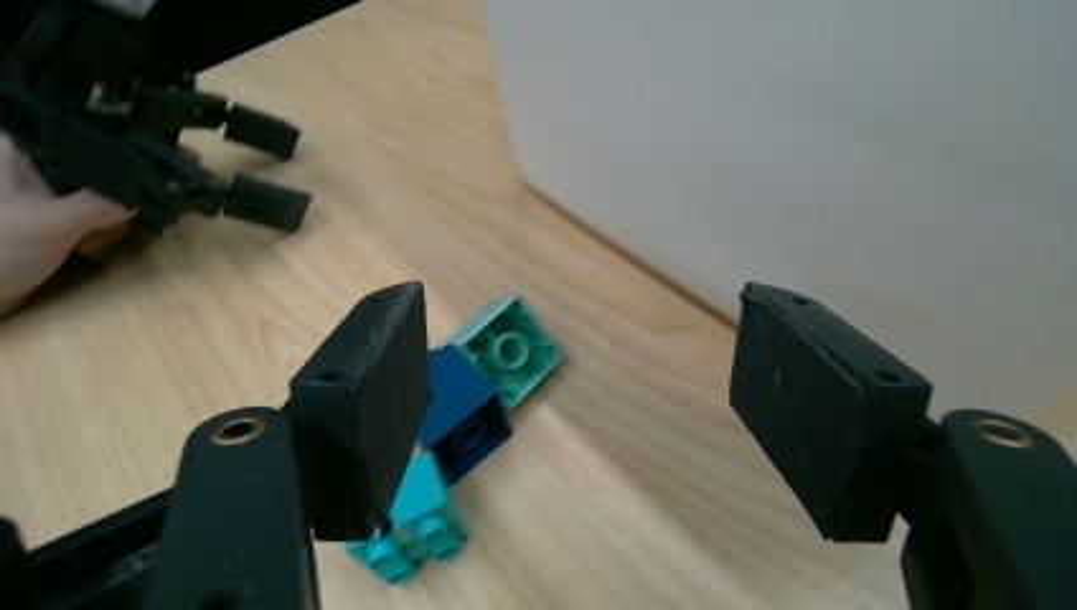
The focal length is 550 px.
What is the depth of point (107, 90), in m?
0.252
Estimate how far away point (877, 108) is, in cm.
12.3
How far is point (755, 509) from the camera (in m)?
0.178
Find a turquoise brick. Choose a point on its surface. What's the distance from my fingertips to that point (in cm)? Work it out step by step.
Where the fingertips would meet: pixel (580, 337), depth ≈ 11.2 cm
Turquoise brick: pixel (506, 341), depth ≈ 21.4 cm
Forward = object depth - fingertip depth = 21.4 - 11.2 = 10.2 cm
Right of the fingertips ≈ -2.0 cm
Down from the fingertips ≈ 0.8 cm
Distance = √(forward² + right² + down²) = √(10.2² + (-2.0)² + 0.8²) = 10.4 cm
